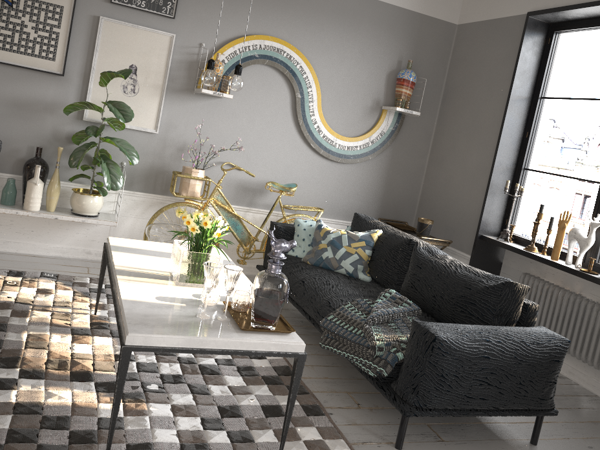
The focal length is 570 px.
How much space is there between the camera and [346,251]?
4053 millimetres

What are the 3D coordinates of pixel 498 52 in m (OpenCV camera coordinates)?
(1.69, -1.47, 4.80)

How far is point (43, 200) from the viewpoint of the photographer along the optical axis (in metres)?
4.39

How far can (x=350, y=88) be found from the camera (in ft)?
16.7

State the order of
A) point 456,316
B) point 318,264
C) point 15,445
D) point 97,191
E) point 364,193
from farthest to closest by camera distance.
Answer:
point 364,193
point 97,191
point 318,264
point 456,316
point 15,445

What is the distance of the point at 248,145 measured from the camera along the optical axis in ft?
16.0

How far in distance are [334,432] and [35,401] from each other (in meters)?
1.31

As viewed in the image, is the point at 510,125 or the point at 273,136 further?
the point at 273,136

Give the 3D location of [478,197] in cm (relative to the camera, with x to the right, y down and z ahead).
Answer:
(151, -23, 484)

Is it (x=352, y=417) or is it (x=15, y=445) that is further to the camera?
(x=352, y=417)

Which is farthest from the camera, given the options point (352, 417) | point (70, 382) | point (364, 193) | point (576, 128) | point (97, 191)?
point (576, 128)

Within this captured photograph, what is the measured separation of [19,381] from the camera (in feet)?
8.44

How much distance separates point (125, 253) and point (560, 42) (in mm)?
3838

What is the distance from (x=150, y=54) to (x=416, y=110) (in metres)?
2.52

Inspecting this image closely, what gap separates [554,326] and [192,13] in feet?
11.9

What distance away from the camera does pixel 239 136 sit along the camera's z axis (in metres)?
4.84

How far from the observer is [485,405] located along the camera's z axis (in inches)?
109

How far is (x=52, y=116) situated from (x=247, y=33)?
1.69 meters

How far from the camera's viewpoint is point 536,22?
4498 mm

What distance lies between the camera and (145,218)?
4.71 metres

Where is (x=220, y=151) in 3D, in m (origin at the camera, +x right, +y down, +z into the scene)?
(-0.65, -0.60, 4.63)

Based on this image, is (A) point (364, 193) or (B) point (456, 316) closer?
(B) point (456, 316)

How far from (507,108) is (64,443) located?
3906mm
